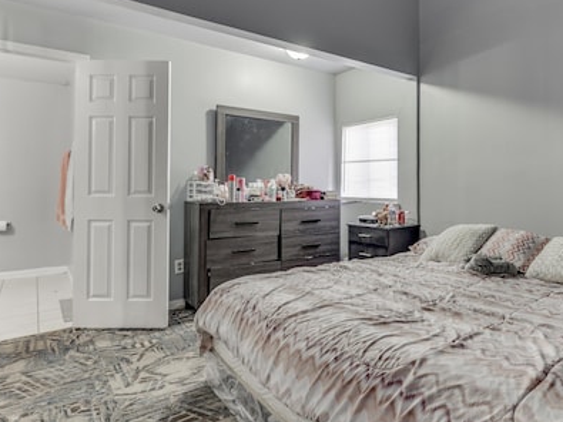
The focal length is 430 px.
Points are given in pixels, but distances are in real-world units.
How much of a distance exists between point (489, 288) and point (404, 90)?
2.58m

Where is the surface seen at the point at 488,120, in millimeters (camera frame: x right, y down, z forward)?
(1672, -733, 3246)

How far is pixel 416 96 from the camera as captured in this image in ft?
12.6

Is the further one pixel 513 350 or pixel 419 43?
pixel 419 43

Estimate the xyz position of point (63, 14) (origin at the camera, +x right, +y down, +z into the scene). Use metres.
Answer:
(-1.78, -1.64, 3.77)

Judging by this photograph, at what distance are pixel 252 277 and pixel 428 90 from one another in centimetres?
245

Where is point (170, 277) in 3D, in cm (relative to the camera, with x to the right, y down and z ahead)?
(-100, 60, 425)

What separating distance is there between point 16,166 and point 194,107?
9.57ft

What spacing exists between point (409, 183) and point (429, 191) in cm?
25

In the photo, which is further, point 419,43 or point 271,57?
point 271,57

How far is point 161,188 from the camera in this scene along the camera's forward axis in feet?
11.9

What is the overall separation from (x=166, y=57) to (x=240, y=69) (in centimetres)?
75

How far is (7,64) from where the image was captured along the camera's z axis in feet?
16.6

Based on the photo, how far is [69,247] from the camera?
20.1 ft

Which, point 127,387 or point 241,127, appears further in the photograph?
point 241,127

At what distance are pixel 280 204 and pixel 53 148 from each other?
3509 mm

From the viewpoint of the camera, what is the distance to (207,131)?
443cm

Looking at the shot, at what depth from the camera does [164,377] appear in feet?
9.07

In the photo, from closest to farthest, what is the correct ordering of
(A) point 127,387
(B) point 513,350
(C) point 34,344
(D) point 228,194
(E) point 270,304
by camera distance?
1. (B) point 513,350
2. (E) point 270,304
3. (A) point 127,387
4. (C) point 34,344
5. (D) point 228,194

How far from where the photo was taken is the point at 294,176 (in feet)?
16.3

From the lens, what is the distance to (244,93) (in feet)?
15.1

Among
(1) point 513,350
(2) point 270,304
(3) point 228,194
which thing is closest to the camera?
(1) point 513,350

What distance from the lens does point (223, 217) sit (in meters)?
3.98
